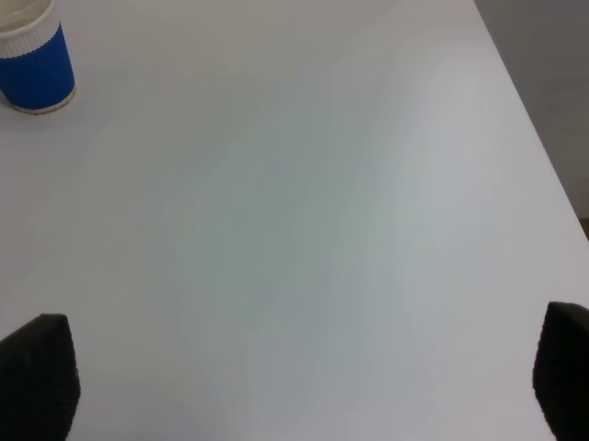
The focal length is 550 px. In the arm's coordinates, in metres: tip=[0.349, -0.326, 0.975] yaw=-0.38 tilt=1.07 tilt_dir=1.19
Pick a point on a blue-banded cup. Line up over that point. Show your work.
Blue-banded cup: at (32, 60)
Where the gripper would land: below the image
Error right in the image ≈ -0.197 m
Error up in the image ≈ 0.307 m
Image right, in the arm's axes = (cos(yaw), sin(yaw)) = (cos(-0.38), sin(-0.38)) = (0.929, -0.371)
Image up, in the arm's axes = (-sin(yaw), cos(yaw)) = (0.371, 0.929)
Move = error right · image right + error up · image up = -0.197 · (0.929, -0.371) + 0.307 · (0.371, 0.929) = (-0.069, 0.358) m
Target = tip + move = (0.349, -0.326) + (-0.069, 0.358) = (0.280, 0.032) m
Length of the move = √((-0.069)² + 0.358²) = 0.365 m
Lined up already (within 0.02 m)? 0.365 ≥ 0.02, so no
